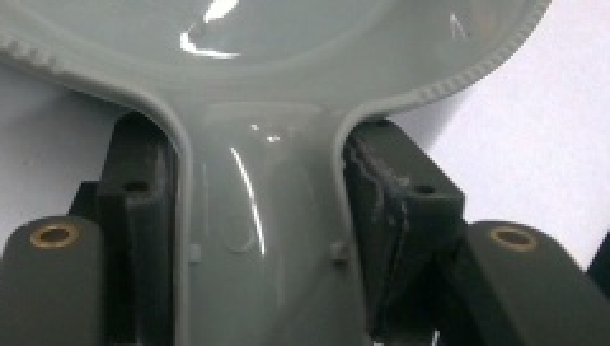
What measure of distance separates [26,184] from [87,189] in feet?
0.075

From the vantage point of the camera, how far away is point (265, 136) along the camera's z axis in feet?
0.327

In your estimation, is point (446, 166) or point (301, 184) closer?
point (301, 184)

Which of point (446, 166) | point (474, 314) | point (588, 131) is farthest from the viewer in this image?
point (588, 131)

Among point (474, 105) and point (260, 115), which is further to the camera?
point (474, 105)

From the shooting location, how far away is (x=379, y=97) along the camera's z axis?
0.111 m

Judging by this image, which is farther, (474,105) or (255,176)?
(474,105)

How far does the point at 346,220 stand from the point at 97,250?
41mm

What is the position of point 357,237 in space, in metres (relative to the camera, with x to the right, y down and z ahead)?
(0.008, 0.011, 0.093)

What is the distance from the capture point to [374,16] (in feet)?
0.457

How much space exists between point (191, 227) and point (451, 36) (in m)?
0.074

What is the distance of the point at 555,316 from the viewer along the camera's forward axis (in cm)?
6.7

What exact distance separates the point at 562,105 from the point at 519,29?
0.063m

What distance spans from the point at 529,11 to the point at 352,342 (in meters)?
0.078

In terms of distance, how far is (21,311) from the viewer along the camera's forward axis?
0.188 ft

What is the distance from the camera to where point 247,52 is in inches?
4.83

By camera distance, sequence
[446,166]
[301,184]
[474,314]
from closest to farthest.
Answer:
[474,314], [301,184], [446,166]

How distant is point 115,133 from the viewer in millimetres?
95

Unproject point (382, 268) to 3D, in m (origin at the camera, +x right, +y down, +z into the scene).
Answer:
(0.011, 0.014, 0.085)

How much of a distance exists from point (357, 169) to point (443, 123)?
0.210ft

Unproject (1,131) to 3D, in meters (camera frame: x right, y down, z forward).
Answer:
(-0.060, -0.009, 0.102)

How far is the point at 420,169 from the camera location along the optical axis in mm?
90

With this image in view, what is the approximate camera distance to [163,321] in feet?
0.263
